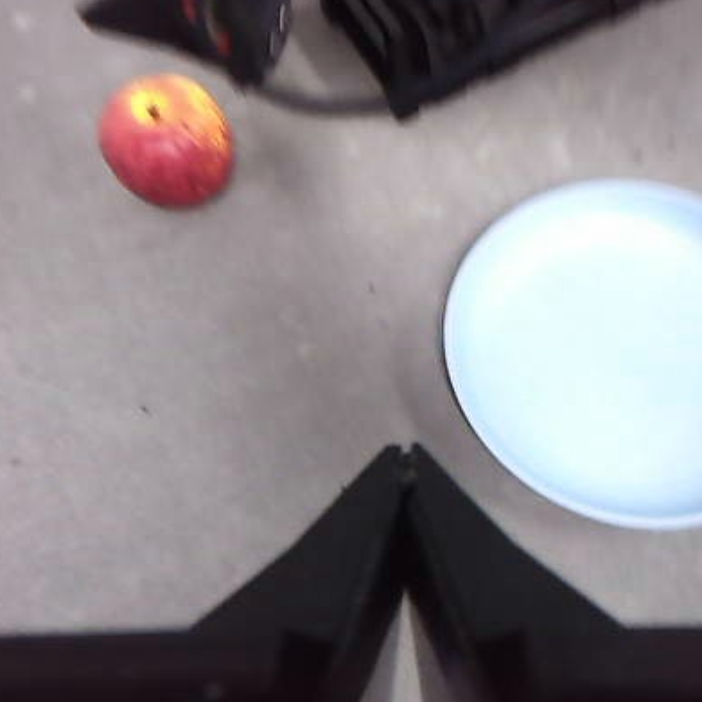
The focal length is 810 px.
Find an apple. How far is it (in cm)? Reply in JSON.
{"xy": [164, 130], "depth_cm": 47.0}
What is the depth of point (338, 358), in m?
0.463
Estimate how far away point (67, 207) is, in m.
0.524
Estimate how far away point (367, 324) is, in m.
0.472
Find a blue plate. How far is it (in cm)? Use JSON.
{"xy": [638, 351], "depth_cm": 44.8}
